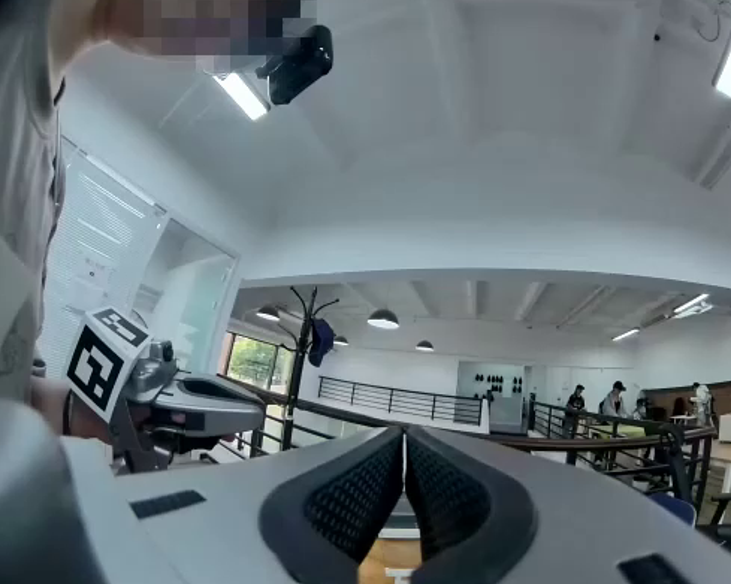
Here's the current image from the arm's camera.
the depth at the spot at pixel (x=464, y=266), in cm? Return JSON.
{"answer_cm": 153.4}
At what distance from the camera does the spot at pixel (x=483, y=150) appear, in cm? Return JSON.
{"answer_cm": 191.6}
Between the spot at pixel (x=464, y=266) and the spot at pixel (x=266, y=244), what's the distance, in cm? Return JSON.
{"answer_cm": 244.7}
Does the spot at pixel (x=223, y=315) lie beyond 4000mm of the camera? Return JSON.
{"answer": false}
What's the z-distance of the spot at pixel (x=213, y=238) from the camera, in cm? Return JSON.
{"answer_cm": 247.7}
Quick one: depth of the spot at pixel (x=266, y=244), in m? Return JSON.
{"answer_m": 2.902}
